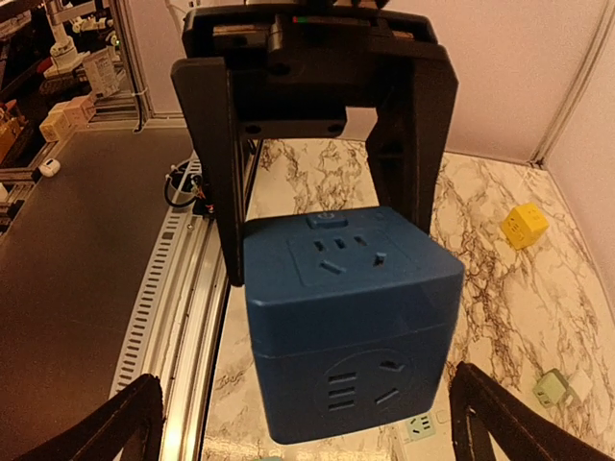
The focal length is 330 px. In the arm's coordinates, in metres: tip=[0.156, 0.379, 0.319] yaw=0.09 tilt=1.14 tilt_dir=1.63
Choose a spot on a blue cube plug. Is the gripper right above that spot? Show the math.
Blue cube plug: pixel (353, 293)
Where the gripper would land: (303, 396)
Error right in the image: about 0.008 m
Error up in the image: about 0.016 m
Image right, in the arm's axes = (cos(yaw), sin(yaw)) = (cos(0.09), sin(0.09)) = (0.996, 0.090)
Image up, in the arm's axes = (-sin(yaw), cos(yaw)) = (-0.090, 0.996)
Move = error right * image right + error up * image up = 0.008 * (0.996, 0.090) + 0.016 * (-0.090, 0.996) = (0.007, 0.017) m
New position = tip + move = (0.156, 0.379) + (0.007, 0.017) = (0.163, 0.396) m
Distance to move = sqrt(0.007^2 + 0.017^2) = 0.018 m
Lined up (within 0.02 m)? 0.018 < 0.02, so yes
